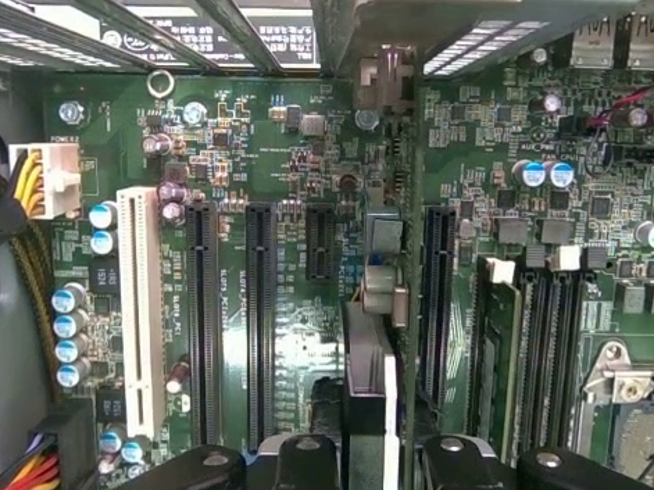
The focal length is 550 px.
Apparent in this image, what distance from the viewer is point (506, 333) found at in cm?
17.7

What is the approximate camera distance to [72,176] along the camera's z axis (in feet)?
0.59

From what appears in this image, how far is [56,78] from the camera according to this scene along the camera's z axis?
0.18 meters

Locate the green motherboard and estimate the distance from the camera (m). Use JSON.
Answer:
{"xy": [282, 165], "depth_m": 0.188}

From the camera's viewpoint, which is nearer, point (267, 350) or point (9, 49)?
point (9, 49)

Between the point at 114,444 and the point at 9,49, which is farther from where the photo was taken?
the point at 114,444

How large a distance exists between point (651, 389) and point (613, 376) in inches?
0.61

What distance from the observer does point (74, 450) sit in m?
0.19

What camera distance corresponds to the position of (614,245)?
191mm

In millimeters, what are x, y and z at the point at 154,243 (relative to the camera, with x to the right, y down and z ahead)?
(-59, -1, 188)

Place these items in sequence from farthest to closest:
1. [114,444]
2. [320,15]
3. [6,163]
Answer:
[114,444] → [6,163] → [320,15]

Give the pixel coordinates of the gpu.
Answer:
(370, 372)

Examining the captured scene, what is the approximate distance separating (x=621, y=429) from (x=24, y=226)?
0.21 meters

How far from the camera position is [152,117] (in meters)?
0.18

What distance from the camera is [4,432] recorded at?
18.1 cm

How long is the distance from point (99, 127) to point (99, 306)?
0.06 m

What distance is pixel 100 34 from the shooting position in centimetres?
12.8

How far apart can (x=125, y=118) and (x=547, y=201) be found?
0.15 metres

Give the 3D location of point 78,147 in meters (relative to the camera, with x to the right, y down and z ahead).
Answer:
(-0.084, -0.033, 0.185)
